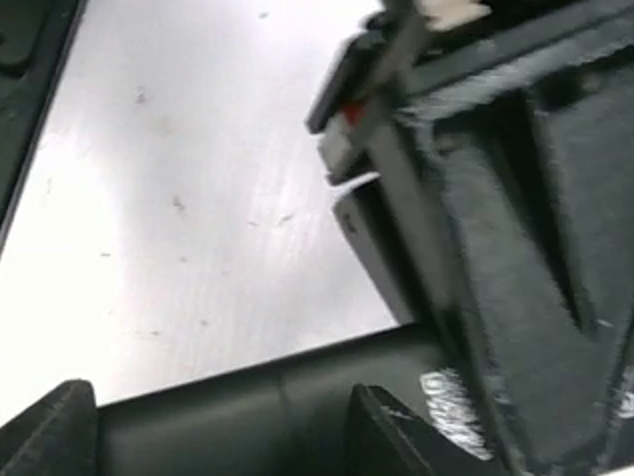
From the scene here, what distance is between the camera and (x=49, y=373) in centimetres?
31.2

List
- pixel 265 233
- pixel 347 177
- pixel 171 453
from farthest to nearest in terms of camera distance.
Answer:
pixel 265 233
pixel 347 177
pixel 171 453

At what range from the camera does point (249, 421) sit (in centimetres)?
14.4

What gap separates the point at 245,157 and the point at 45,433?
25.7 cm

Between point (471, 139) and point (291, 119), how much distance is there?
228 mm

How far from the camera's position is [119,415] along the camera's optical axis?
0.144m

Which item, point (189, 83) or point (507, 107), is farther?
point (189, 83)

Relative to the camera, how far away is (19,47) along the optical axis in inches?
13.32

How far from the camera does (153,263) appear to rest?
33.5cm

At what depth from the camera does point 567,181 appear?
0.493ft

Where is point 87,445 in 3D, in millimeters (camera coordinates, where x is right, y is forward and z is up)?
(-41, 136, -37)

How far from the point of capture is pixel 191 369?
1.075ft

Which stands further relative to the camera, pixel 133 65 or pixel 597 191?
pixel 133 65

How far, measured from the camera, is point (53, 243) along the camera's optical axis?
327mm

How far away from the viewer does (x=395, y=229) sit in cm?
17.3

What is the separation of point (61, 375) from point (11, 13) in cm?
16.0

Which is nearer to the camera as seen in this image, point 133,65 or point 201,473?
point 201,473

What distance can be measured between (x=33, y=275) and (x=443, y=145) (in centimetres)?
22.9

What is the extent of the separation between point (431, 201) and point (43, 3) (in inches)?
10.52

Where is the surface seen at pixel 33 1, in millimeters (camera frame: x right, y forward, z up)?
(-125, 345, 105)

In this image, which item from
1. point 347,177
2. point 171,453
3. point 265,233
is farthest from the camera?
point 265,233

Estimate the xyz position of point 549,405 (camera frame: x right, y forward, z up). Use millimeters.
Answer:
(42, 148, -31)

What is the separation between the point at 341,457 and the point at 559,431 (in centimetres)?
4.0
